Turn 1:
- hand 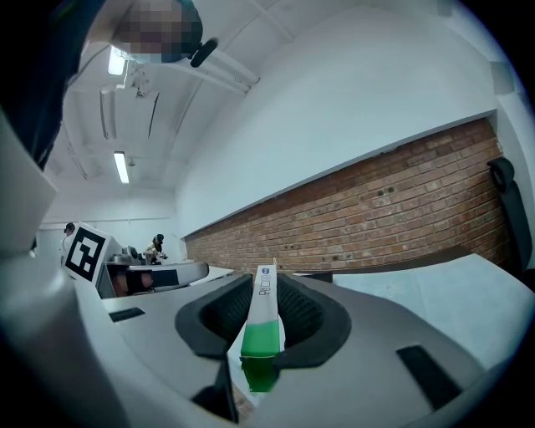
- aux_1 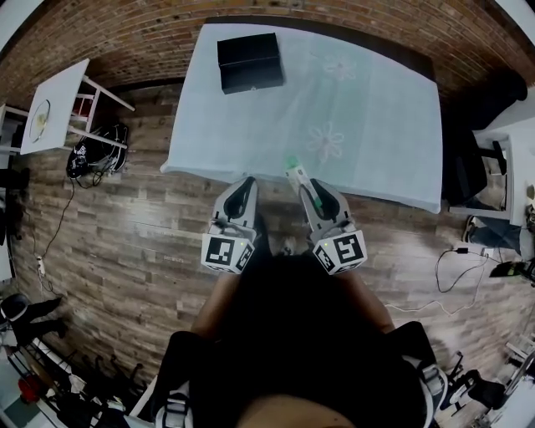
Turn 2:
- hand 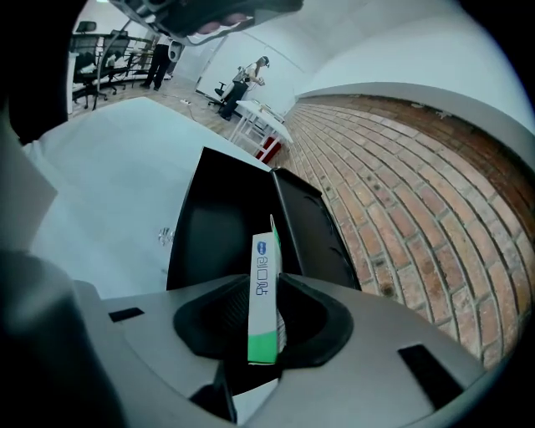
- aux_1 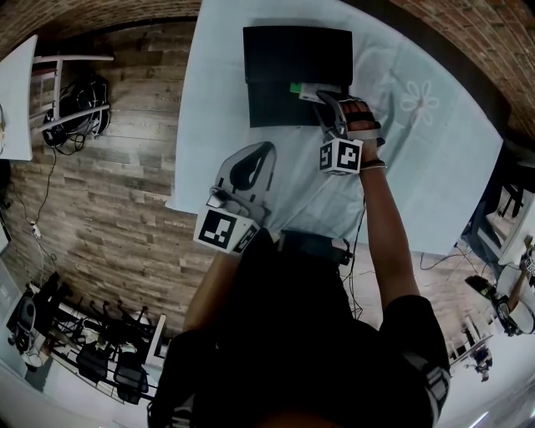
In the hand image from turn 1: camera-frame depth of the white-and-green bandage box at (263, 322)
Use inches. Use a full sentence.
The estimated depth of the white-and-green bandage box at (263, 322) from the camera is 3.0 inches.

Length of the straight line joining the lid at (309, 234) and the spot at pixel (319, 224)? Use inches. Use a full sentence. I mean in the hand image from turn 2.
The real-world distance between the lid at (309, 234) and the spot at pixel (319, 224) is approximately 1.7 inches.

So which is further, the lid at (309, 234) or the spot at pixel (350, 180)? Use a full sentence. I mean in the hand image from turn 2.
Of the lid at (309, 234) and the spot at pixel (350, 180), the one farther from the camera is the spot at pixel (350, 180).

